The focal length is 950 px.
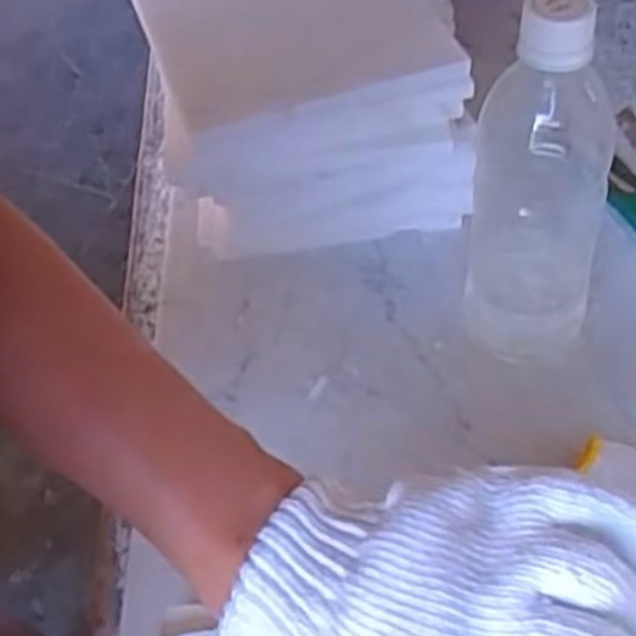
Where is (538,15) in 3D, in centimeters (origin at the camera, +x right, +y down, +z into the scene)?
(8.9, -12.2, 37.3)

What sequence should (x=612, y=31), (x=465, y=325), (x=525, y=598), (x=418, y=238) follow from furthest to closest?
(x=612, y=31)
(x=418, y=238)
(x=465, y=325)
(x=525, y=598)

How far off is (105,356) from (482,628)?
0.149 metres

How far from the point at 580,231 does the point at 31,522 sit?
3.518ft

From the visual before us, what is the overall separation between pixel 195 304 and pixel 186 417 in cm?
24.0

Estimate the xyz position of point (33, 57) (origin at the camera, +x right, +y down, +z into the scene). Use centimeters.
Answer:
(-62.8, -57.6, 211.1)

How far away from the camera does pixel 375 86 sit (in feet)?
1.576

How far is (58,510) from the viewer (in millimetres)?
1364

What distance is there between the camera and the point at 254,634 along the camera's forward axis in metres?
0.298

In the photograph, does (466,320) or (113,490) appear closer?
(113,490)

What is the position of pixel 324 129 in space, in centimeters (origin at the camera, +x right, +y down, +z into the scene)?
(0.3, -9.6, 48.1)

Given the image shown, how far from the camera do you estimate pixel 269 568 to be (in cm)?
29.9

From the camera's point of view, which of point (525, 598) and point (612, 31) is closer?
point (525, 598)

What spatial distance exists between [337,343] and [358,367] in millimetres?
19

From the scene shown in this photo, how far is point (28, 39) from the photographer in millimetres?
2168

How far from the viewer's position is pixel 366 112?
48.6 cm

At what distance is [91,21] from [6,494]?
117.7cm

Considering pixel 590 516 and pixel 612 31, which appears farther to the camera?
pixel 612 31

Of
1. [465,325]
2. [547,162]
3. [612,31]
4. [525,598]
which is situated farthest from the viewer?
[612,31]

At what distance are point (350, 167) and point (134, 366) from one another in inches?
8.73

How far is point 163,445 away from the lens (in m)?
0.317

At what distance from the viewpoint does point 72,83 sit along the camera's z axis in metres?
1.986

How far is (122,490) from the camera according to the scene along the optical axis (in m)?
0.314
